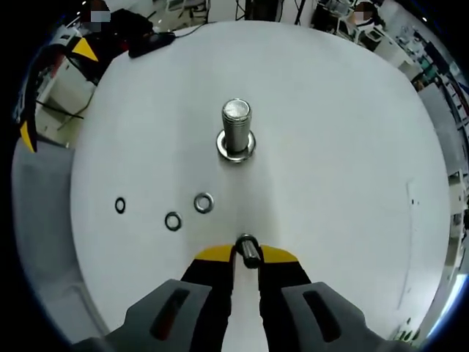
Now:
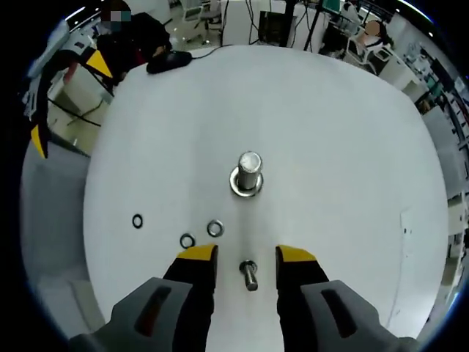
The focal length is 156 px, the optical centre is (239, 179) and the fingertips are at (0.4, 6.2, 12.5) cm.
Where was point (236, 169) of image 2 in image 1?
[222, 132]
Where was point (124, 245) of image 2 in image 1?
[110, 234]
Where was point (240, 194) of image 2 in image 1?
[230, 158]
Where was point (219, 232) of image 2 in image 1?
[208, 207]
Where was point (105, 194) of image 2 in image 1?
[90, 183]
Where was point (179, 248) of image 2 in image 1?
[164, 229]
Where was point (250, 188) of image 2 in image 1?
[240, 151]
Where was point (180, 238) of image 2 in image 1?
[165, 218]
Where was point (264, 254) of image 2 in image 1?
[262, 228]
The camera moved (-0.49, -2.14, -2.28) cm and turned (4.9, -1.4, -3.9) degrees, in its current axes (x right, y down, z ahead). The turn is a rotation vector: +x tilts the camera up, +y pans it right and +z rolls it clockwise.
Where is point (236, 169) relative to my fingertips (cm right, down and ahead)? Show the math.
In image 1: (222, 132)
Lens distortion: small
Corrected for the turn = (222, 132) rotated by (-4.9, 1.4, 3.9) degrees = (229, 145)
Parallax in y = 145 - 169 = -24 px
Pixels from centre = 145 - 179 = -34 px
Depth = (focal length * move down - pixels from centre * move ahead) / parallax = (156 * (-2.14) - (-34) * (-2.28)) / (-24) = (-333.84 - 77.52) / (-24) = -411.36 / (-24) = 17.1 cm
Right of the camera = (x - centre x) * depth / focal length = (236 - 239) * 17.1 / 156 = -0.3 cm
Down from the camera = (y - centre y) * depth / focal length = (169 - 179) * 17.1 / 156 = -1.1 cm
Offset = (right, down, depth) - fingertips = (-0.3, -1.1, 17.1) - (0.4, 6.2, 12.5) = (-0.7, -7.3, 4.6) cm
If I closed now, would that point be between the fingertips? no
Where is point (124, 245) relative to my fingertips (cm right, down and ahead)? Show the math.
In image 1: (110, 234)
Lens distortion: too large to triangulate
Estimated depth ≈ 15.0 cm
Right of the camera ≈ -15.0 cm
Down from the camera ≈ 8.6 cm
Offset = (right, down, depth) - fingertips = (-15.0, 8.6, 15.0) - (0.4, 6.2, 12.5) = (-15.4, 2.4, 2.5) cm
If I closed now, would that point be between the fingertips? no
